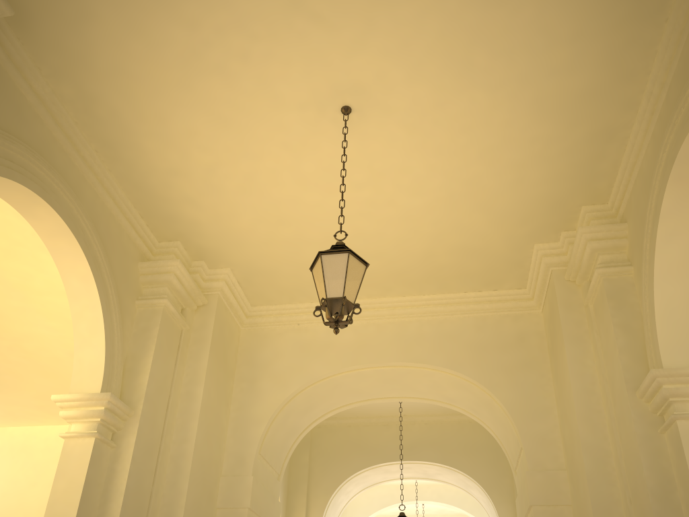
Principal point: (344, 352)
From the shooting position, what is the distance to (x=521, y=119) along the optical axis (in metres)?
5.83

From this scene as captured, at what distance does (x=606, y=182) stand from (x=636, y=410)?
101 inches

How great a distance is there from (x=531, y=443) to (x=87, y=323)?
18.1 ft

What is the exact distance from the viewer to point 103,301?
647 cm

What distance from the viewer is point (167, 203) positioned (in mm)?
7055

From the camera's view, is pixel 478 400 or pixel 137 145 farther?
pixel 478 400

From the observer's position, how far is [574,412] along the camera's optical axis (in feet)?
21.8

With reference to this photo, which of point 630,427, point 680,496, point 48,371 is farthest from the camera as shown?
point 48,371

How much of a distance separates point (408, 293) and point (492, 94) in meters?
3.41

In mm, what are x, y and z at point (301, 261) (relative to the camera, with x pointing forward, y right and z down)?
(7979, -579, -1232)

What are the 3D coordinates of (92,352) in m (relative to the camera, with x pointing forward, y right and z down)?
(6.48, -2.77, 0.00)

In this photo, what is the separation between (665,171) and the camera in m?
5.18

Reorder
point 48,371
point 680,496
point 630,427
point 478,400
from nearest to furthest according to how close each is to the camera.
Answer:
point 680,496 → point 630,427 → point 478,400 → point 48,371

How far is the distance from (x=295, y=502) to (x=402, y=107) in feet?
28.2

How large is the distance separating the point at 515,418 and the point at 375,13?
5.03 metres

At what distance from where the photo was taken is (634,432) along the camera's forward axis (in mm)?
5661

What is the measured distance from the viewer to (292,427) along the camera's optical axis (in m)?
9.08

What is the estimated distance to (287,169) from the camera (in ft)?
21.4

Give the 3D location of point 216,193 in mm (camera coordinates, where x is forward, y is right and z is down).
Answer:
(6880, -1497, -1856)

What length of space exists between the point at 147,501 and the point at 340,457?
6.34 m

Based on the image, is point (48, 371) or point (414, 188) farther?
point (48, 371)

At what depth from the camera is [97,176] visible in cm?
653

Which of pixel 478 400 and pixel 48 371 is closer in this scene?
pixel 478 400
